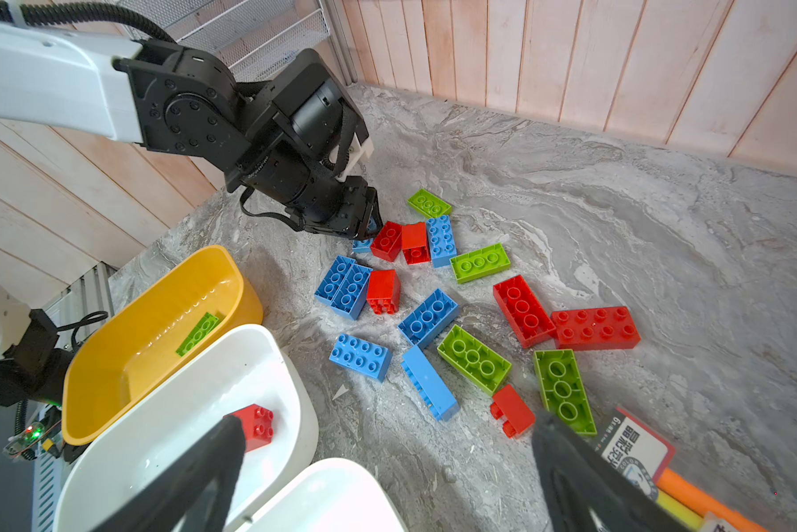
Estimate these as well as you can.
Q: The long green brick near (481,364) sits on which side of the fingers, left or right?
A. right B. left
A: A.
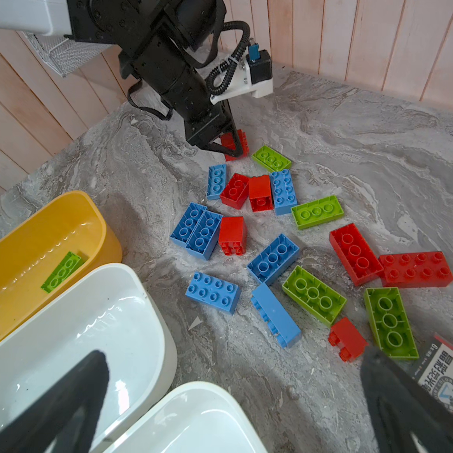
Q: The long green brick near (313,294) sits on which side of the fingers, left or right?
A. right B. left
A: A.
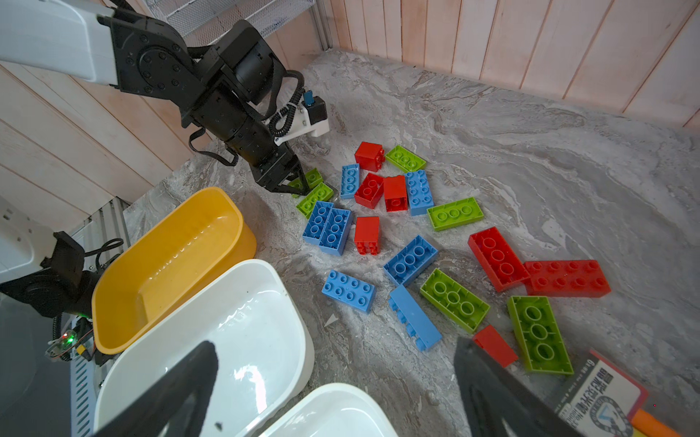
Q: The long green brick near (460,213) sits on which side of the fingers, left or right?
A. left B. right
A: B.
